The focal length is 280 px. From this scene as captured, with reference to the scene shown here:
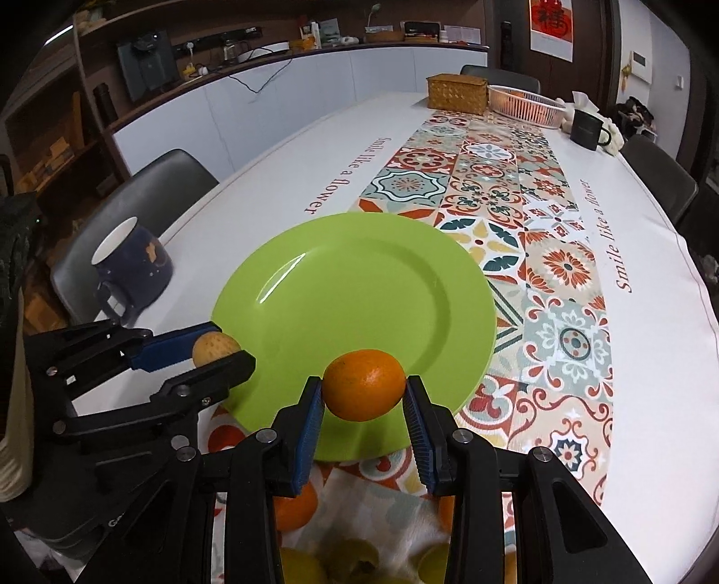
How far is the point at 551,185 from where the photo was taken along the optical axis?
0.325 meters

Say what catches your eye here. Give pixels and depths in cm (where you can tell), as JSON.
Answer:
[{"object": "black mug", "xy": [588, 130]}, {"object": "patterned runner", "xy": [561, 269], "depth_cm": 22.5}, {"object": "woven box", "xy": [456, 92], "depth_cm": 54.5}, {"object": "white basket", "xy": [525, 108], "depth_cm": 51.3}, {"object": "plate", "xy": [359, 287], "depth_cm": 23.0}]

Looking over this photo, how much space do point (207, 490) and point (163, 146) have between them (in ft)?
3.427

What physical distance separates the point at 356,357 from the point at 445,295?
0.116m

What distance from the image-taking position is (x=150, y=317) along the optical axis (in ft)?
0.825

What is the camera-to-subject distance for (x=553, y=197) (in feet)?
1.000

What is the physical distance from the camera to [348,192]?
1.114 feet

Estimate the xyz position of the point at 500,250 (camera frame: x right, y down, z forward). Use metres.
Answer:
(0.136, -0.058, 0.248)

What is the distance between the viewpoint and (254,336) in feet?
0.683

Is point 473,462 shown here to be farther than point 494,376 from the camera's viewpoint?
No

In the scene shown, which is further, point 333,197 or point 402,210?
point 333,197

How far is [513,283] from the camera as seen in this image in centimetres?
22.2

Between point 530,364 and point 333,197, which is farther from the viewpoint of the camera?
point 333,197

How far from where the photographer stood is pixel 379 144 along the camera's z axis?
1.449 ft

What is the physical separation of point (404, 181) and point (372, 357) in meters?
0.306

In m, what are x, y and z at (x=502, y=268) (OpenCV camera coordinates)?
(0.129, -0.038, 0.233)

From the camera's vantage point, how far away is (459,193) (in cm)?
31.5

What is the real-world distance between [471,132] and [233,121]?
92.7 centimetres
